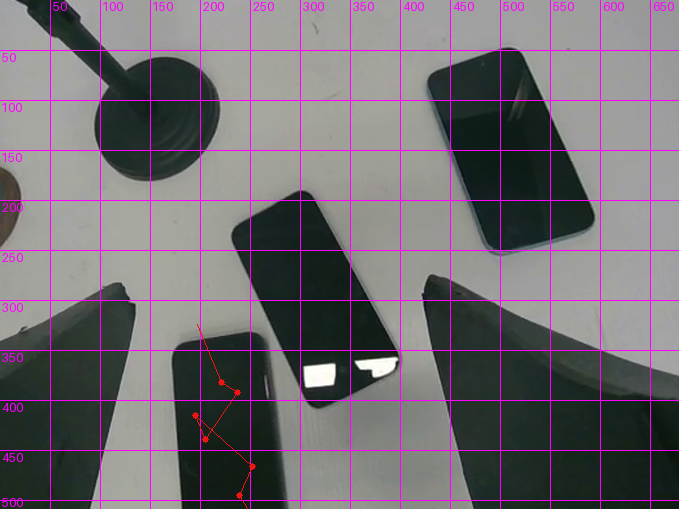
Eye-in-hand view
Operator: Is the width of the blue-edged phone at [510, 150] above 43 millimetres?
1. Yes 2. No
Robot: 1. Yes
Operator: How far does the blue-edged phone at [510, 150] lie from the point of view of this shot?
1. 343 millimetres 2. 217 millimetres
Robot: 1. 343 millimetres
